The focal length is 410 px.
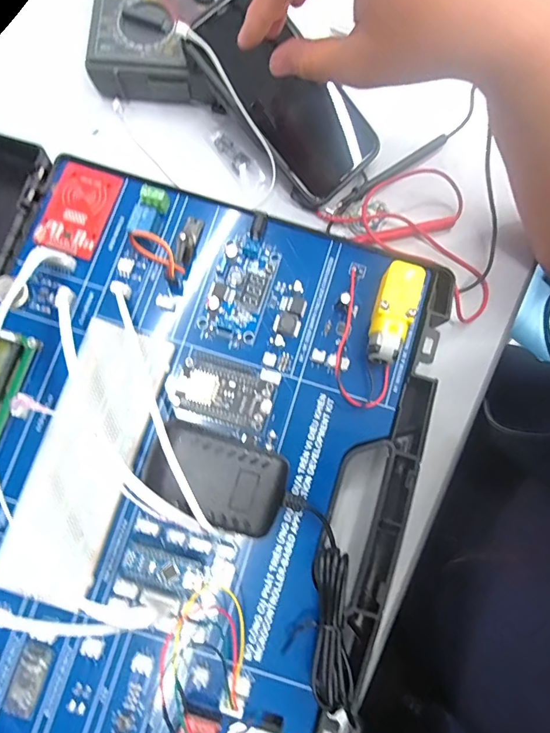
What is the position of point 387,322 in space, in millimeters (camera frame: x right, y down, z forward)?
(68, -26, 259)

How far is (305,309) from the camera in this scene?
0.28 meters

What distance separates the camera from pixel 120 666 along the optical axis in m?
0.23

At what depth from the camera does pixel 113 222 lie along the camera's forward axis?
27.9 centimetres

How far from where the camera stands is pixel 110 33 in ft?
1.01

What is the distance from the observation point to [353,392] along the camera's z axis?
0.893 ft

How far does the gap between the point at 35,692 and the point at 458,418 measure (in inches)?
12.43

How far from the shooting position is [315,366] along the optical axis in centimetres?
27.2

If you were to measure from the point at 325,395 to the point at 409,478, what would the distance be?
0.241 feet

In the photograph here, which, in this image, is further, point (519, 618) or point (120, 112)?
point (120, 112)

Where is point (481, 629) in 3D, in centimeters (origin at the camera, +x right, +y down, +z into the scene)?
(12.8, 16.5, 25.6)

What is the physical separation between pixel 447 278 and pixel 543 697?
0.781ft

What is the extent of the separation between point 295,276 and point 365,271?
4.8 centimetres

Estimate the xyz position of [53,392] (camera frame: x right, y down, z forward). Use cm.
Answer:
(-14.1, 1.7, 25.5)

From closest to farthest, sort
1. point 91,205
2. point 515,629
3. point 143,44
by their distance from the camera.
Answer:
point 515,629
point 91,205
point 143,44

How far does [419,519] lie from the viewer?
28.9 centimetres

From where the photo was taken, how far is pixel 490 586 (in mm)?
267

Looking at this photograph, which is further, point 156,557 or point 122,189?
point 122,189

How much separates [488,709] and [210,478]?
0.19m

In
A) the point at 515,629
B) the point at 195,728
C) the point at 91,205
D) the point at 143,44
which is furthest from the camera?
the point at 143,44

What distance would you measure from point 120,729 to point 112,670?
3.1 centimetres

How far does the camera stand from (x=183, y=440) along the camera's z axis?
0.726 feet
